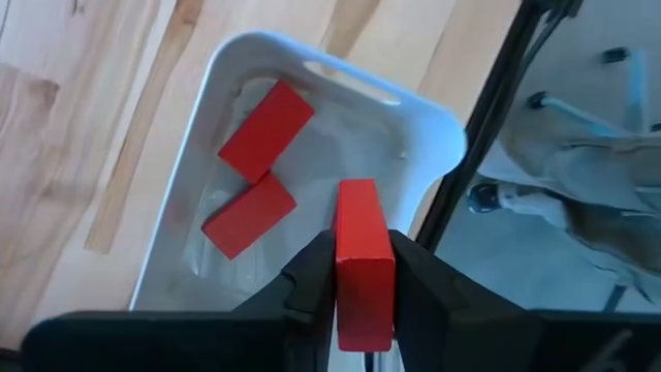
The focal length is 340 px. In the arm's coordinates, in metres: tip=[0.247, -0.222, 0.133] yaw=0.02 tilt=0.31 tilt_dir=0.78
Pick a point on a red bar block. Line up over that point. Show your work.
Red bar block: at (364, 249)
Where the gripper would land: (303, 189)
Offset right in the image ~ -0.006 m (as if seen from straight overhead; perspective puts the point's pixel right of the landing spot)
Offset up in the image ~ 0.006 m (as if seen from straight overhead; perspective puts the point's pixel below the landing spot)
Image right, in the arm's axes = (cos(yaw), sin(yaw)) = (cos(0.02), sin(0.02)) = (1.000, 0.020)
Image up, in the arm's axes = (-sin(yaw), cos(yaw)) = (-0.020, 1.000)
Move = offset right * image right + offset up * image up = -0.006 * (1.000, 0.020) + 0.006 * (-0.020, 1.000) = (-0.006, 0.006) m
Target = tip + move = (0.247, -0.222) + (-0.006, 0.006) = (0.241, -0.216) m
Length of the move = sqrt((-0.006)**2 + 0.006**2) = 0.008 m
Lined up before the move (within 0.02 m)? 0.008 < 0.02, so yes
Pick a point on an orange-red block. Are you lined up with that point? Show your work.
Orange-red block: at (253, 212)
Where the gripper would land: (303, 189)
Offset right in the image ~ -0.036 m
Offset up in the image ~ -0.012 m
Image right, in the arm's axes = (cos(yaw), sin(yaw)) = (cos(0.02), sin(0.02)) = (1.000, 0.020)
Image up, in the arm's axes = (-sin(yaw), cos(yaw)) = (-0.020, 1.000)
Move = offset right * image right + offset up * image up = -0.036 * (1.000, 0.020) + (-0.012) * (-0.020, 1.000) = (-0.036, -0.013) m
Target = tip + move = (0.247, -0.222) + (-0.036, -0.013) = (0.211, -0.235) m
Length of the move = sqrt((-0.036)**2 + (-0.013)**2) = 0.038 m
Lined up (within 0.02 m)? 0.038 >= 0.02, so no
